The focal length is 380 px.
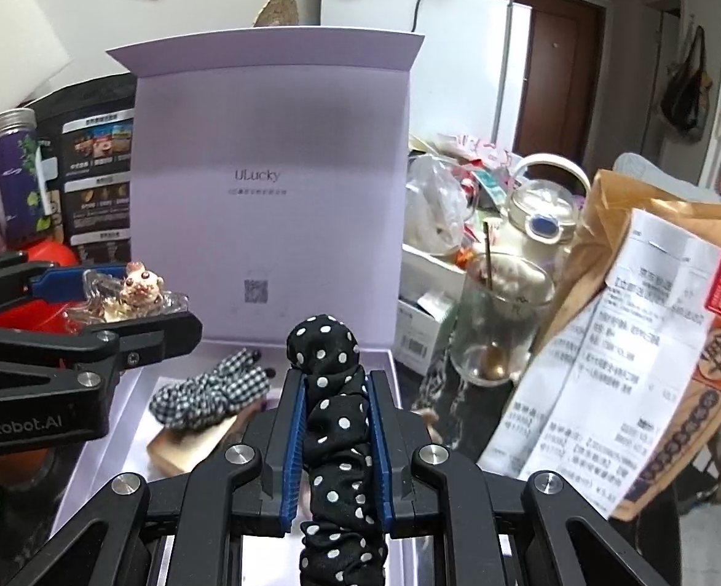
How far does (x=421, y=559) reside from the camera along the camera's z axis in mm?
216

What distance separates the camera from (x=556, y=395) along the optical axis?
20.6cm

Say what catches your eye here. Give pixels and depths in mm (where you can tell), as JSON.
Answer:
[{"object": "polka-dot scrunchie", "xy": [338, 451], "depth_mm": 94}, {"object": "dark brown entrance door", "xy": [565, 64], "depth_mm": 2656}, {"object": "glass cup", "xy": [501, 325]}, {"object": "white refrigerator", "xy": [458, 64], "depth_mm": 735}]

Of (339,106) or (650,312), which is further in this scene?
(339,106)

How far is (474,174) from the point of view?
62.6cm

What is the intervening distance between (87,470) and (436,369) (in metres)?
0.321

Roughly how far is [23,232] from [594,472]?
0.447 metres

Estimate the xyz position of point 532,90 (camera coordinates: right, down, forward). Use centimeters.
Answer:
(163.4, -185.3, 289.8)

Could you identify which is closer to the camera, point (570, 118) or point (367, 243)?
point (367, 243)

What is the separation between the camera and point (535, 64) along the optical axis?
2.765 metres

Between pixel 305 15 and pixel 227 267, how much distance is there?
2.975ft

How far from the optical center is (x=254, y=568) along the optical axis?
197 mm

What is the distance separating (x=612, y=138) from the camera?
2.506m

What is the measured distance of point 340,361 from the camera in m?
0.113

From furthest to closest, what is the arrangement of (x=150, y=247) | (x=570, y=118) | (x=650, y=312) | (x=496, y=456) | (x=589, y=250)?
(x=570, y=118) > (x=150, y=247) > (x=496, y=456) > (x=589, y=250) > (x=650, y=312)

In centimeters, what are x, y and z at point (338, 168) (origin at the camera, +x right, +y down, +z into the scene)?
(-1.5, -9.0, 26.6)

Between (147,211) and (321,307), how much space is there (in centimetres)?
16.2

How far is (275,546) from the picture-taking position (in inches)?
8.38
